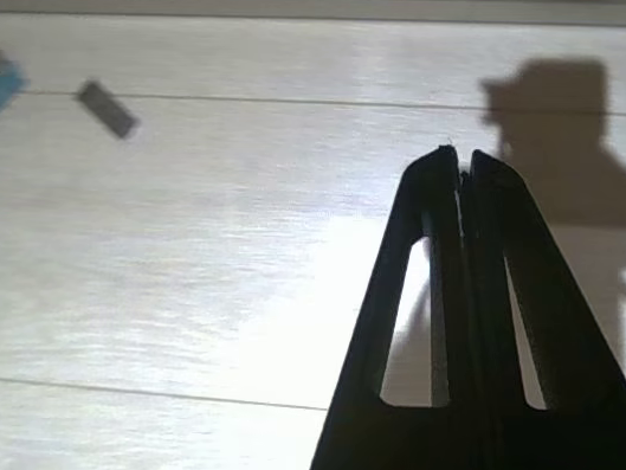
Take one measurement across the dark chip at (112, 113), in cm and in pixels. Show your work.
True span ≈ 4.6 cm
Endpoints: (83, 86), (130, 131)
Span in the image = √((130 - 83)² + (131 - 86)²) = 65 px
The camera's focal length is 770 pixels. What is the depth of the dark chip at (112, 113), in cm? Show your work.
Depth = focal length × true span / span in the image = 770 × 4.6 / 65 = 54.5 cm
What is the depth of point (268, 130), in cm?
50.7
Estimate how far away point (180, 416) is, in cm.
51.0
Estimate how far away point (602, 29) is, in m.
0.483
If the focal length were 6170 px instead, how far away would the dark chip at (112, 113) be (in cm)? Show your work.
Depth = focal length × true span / span in the image = 6170 × 4.6 / 65 = 436.6 cm
